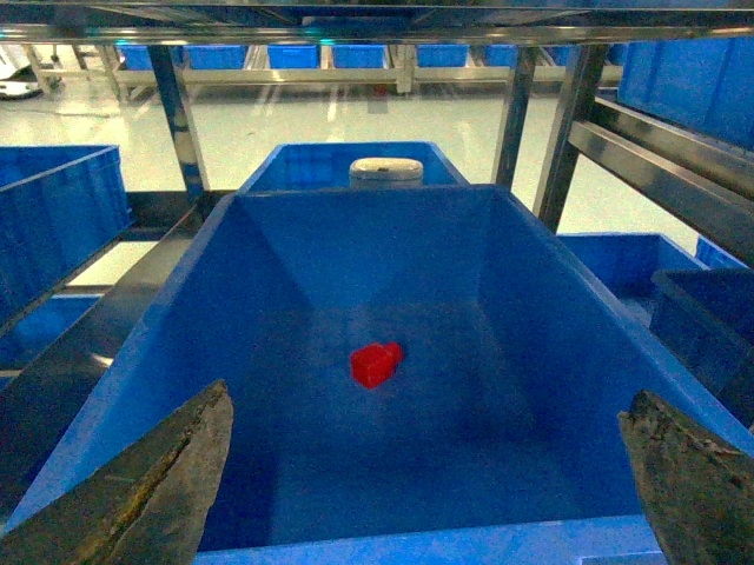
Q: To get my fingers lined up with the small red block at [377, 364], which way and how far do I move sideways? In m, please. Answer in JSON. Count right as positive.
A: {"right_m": -0.024}
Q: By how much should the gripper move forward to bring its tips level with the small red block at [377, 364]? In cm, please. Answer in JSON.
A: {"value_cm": 33.1}
